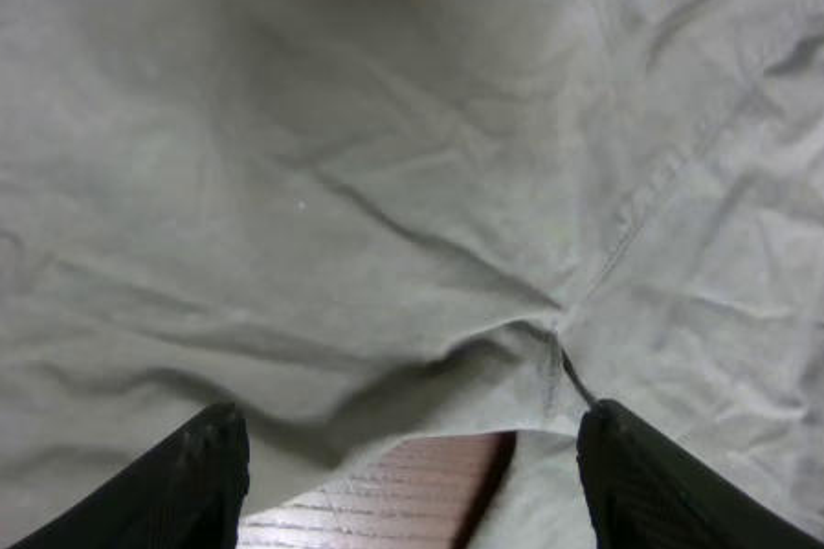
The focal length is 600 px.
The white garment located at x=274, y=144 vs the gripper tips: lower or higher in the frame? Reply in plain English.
The white garment located at x=274, y=144 is higher in the frame.
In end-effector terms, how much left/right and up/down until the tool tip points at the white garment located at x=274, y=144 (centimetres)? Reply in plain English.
4.9 cm to the left and 0.5 cm up should do it.
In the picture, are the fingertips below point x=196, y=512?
No.
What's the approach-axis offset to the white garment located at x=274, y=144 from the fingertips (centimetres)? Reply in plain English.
12.8 cm ahead.
